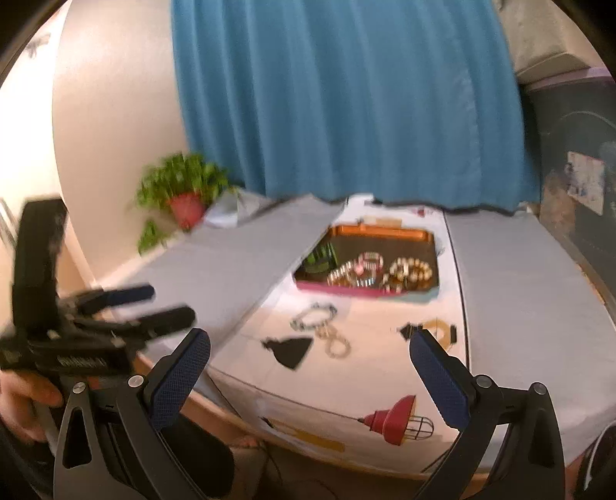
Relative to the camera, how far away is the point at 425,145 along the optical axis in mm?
550

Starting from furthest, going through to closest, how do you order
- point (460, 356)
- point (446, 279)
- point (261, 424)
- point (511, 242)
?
point (511, 242) → point (446, 279) → point (261, 424) → point (460, 356)

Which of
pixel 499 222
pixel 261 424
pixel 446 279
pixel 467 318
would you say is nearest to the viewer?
pixel 467 318

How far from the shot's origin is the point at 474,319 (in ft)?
0.876

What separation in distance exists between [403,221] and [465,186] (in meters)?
0.214

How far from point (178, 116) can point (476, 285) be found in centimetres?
120.7

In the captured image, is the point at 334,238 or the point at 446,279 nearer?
the point at 446,279

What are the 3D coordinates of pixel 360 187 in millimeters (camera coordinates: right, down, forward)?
(181, -250, 776)

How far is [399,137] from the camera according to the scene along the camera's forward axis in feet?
1.873

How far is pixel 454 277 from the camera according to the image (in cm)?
35.8

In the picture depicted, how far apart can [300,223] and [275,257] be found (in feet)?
0.645

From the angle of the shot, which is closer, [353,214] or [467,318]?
[467,318]

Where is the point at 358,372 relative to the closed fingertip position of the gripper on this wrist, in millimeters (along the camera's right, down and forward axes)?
(56, 91, 115)

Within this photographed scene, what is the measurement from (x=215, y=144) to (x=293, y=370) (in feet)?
2.934

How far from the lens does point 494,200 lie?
0.540 metres

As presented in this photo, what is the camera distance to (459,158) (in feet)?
1.635

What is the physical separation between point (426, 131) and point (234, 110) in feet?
2.145

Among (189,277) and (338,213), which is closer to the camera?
(189,277)

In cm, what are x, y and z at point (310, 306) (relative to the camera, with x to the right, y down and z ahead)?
(0.4, 7.1, 36.1)

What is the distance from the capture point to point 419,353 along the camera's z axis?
3.72 inches

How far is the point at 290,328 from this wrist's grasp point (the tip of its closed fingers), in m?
0.207

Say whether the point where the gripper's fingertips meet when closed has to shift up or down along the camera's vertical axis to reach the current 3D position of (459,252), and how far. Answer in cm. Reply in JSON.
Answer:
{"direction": "up", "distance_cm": 5.3}

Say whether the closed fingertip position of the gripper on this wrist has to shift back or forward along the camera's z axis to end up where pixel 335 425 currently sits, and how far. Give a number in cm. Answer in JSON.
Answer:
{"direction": "forward", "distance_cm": 7.6}

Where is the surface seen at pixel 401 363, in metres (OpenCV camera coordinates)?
(0.108, 0.120, 0.242)

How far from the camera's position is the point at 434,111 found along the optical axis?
18.89 inches

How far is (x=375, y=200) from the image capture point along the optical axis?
783 millimetres

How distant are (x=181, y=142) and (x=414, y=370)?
1.138 meters
